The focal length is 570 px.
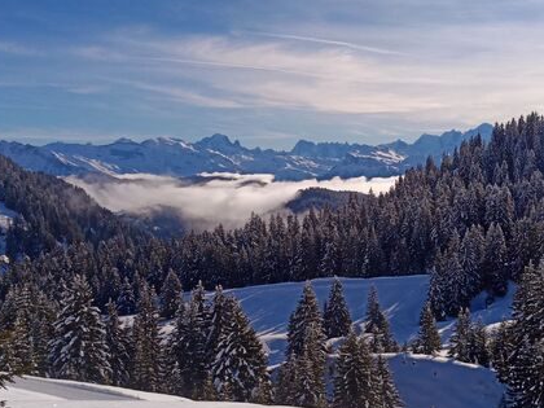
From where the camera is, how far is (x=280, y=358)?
7508 cm

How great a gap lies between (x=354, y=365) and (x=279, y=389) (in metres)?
6.26

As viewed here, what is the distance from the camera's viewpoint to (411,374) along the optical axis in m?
55.4

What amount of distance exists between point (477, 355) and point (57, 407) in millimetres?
52947

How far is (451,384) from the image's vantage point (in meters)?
53.7

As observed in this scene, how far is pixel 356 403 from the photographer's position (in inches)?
1568

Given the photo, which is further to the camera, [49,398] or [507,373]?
[507,373]

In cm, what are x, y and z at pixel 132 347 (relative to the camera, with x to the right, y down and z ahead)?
(-1344, 1411, 5645)

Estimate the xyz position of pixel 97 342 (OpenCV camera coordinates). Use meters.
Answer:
(-14.13, 11.41, 47.58)

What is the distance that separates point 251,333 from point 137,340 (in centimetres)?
1317

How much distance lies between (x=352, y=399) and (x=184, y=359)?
2307 cm

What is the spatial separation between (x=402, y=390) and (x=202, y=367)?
64.4ft

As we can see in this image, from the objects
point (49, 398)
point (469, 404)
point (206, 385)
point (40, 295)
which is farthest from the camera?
point (40, 295)

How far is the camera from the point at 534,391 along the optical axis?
36814 mm

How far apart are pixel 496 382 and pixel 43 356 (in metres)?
43.4

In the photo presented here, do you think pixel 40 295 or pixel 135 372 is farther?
pixel 40 295

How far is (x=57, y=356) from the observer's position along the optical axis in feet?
157

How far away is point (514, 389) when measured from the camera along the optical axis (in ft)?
125

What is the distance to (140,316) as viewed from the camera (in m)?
59.6

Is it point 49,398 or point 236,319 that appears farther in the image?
point 236,319

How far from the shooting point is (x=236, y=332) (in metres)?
45.7

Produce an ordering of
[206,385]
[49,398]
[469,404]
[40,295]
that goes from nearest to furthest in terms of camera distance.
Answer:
1. [49,398]
2. [206,385]
3. [469,404]
4. [40,295]

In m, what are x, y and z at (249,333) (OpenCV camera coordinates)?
(-1.72, 10.55, 46.10)
